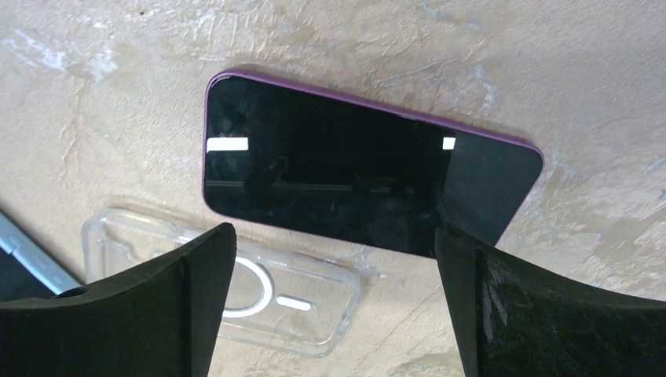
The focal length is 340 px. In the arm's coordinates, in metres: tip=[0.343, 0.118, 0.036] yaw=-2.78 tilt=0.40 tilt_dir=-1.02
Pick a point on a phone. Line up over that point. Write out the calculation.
Phone: pixel (336, 165)
Going straight down, the gripper lands at: (338, 209)
Error right in the image ≈ -0.001 m
Error up in the image ≈ 0.024 m
Image right, in the arm's axes = (cos(yaw), sin(yaw)) = (cos(-2.78), sin(-2.78)) = (-0.935, -0.354)
Image up, in the arm's axes = (-sin(yaw), cos(yaw)) = (0.354, -0.935)
Move = error right · image right + error up · image up = -0.001 · (-0.935, -0.354) + 0.024 · (0.354, -0.935) = (0.009, -0.022) m
New position = tip + move = (0.343, 0.118) + (0.009, -0.022) = (0.352, 0.096) m
Distance to move = √(0.009² + (-0.022)²) = 0.024 m
Lined up to begin with (within 0.02 m)? 0.024 ≥ 0.02, so no
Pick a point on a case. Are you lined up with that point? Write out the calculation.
Case: pixel (294, 292)
Going straight down, the gripper lands at: (338, 209)
Error right in the image ≈ -0.027 m
Error up in the image ≈ -0.066 m
Image right, in the arm's axes = (cos(yaw), sin(yaw)) = (cos(-2.78), sin(-2.78)) = (-0.935, -0.354)
Image up, in the arm's axes = (-sin(yaw), cos(yaw)) = (0.354, -0.935)
Move = error right · image right + error up · image up = -0.027 · (-0.935, -0.354) + (-0.066) · (0.354, -0.935) = (0.002, 0.071) m
New position = tip + move = (0.343, 0.118) + (0.002, 0.071) = (0.345, 0.189) m
Distance to move = √(0.002² + 0.071²) = 0.071 m
Lined up (within 0.02 m)? 0.071 ≥ 0.02, so no
